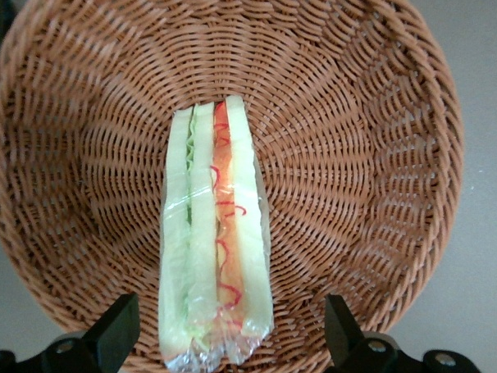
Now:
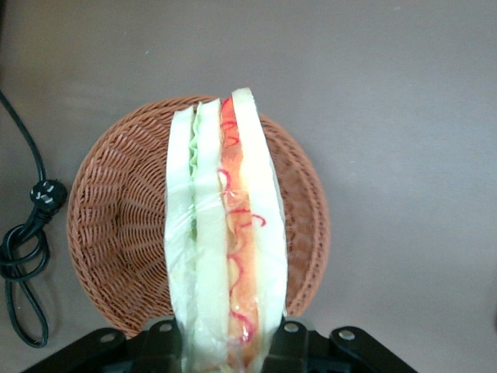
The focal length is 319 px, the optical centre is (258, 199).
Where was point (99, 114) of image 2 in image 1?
out of view
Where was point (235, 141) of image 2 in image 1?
moved
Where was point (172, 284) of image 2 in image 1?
moved
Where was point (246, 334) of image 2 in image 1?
moved
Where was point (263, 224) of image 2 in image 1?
moved
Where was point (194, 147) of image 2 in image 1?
moved
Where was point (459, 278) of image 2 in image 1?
out of view
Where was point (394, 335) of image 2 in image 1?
out of view
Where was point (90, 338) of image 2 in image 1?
on the gripper
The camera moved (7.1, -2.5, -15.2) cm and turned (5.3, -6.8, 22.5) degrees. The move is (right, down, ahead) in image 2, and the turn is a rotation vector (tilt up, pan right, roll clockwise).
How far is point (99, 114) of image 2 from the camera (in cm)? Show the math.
In image 1: out of view, so can't triangulate
Estimated depth ~ 39.9 cm
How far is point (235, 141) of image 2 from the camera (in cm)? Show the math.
In image 1: it moved, so can't triangulate
Estimated depth ~ 15.8 cm
